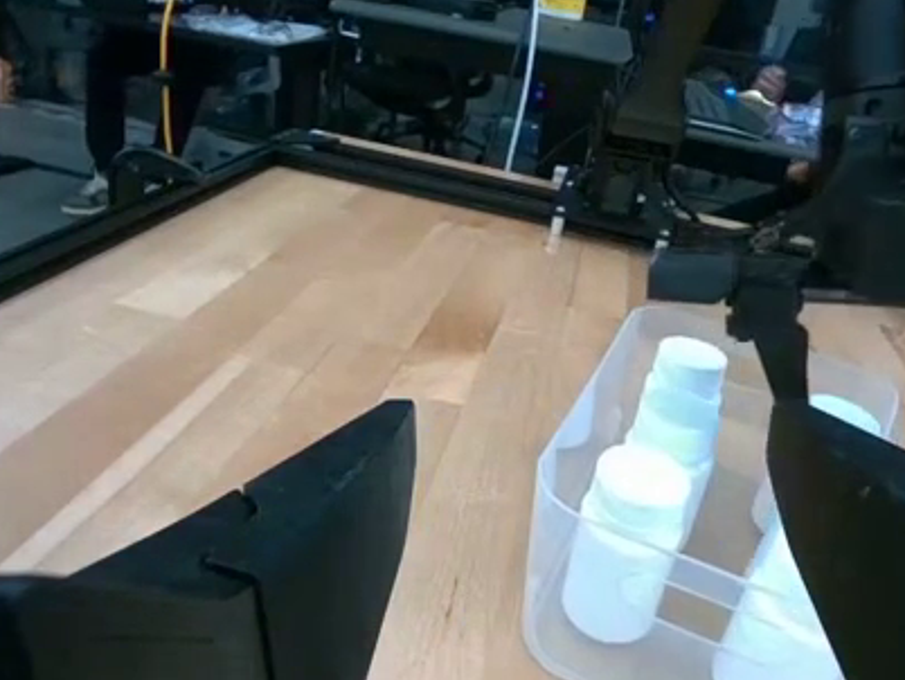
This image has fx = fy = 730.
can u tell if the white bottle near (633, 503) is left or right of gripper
right
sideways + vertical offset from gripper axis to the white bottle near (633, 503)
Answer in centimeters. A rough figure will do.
4 cm to the right, 11 cm down
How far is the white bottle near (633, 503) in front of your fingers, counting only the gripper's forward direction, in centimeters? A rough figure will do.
13 cm
